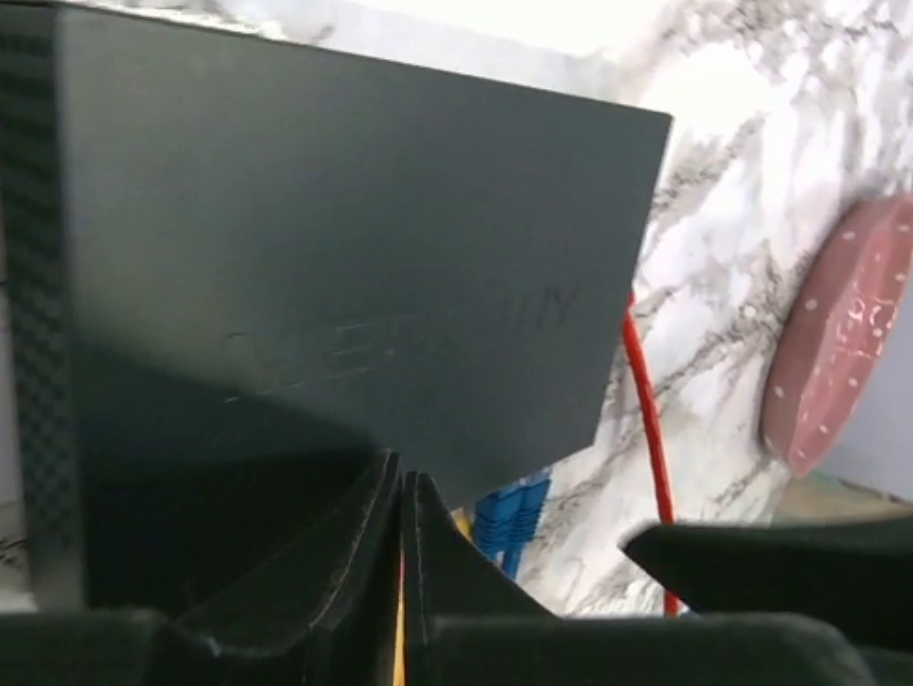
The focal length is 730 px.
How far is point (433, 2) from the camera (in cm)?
15.2
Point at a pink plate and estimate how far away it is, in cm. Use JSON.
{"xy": [846, 301], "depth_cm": 41.7}
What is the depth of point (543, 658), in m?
0.033
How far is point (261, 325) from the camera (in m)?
0.116
